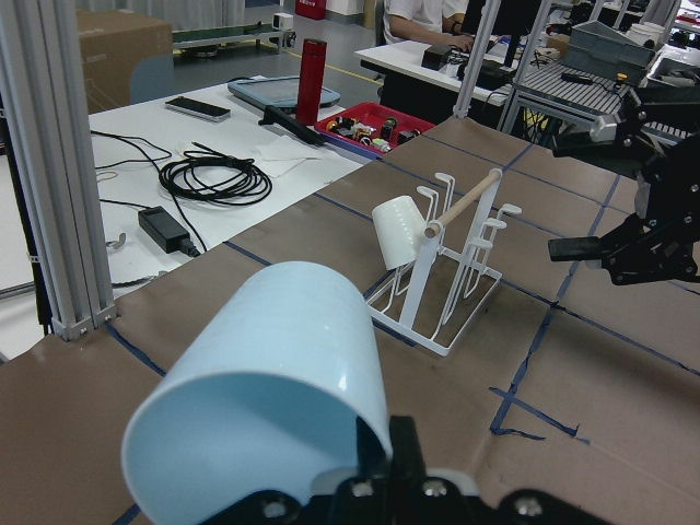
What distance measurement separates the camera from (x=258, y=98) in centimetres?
146.3

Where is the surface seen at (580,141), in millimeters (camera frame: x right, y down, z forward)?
(153, -83, 341)

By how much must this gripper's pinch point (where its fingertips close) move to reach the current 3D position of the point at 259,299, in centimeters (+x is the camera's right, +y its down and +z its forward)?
(-4.4, -4.6, 1.0)

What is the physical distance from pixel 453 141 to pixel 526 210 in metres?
0.342

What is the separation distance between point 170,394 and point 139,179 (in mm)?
1018

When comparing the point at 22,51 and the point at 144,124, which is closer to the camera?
the point at 22,51

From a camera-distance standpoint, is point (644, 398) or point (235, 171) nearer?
point (644, 398)

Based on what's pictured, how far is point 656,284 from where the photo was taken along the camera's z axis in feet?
2.999

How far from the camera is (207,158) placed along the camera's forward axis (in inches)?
45.17

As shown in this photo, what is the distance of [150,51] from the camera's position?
3.001 metres

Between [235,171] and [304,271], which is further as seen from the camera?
[235,171]

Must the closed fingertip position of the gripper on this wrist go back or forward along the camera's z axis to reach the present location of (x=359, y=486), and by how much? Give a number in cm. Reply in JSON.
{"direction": "back", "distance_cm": 4.8}

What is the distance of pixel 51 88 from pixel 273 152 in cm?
83.4

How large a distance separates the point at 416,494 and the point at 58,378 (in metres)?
0.553

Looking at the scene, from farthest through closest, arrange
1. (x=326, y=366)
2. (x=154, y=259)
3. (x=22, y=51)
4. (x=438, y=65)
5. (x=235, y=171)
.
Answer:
(x=438, y=65) → (x=235, y=171) → (x=154, y=259) → (x=22, y=51) → (x=326, y=366)

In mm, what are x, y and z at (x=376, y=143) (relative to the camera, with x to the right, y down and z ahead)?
(63, -319, 1336)

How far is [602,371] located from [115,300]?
66.3 centimetres

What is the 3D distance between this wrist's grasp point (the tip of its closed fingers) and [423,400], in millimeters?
470

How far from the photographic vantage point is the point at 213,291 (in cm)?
70.2

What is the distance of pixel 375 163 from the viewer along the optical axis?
3.718ft

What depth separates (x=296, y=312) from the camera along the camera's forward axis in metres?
0.161

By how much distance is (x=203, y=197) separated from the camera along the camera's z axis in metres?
1.026

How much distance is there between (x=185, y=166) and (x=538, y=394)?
0.845 meters

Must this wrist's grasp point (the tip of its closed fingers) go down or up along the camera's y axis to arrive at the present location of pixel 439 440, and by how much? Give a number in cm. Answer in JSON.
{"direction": "down", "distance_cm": 13.9}

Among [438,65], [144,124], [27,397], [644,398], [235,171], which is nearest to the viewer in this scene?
[27,397]

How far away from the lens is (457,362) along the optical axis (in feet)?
2.210

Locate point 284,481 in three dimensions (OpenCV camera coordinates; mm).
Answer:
(-22, 70, 163)
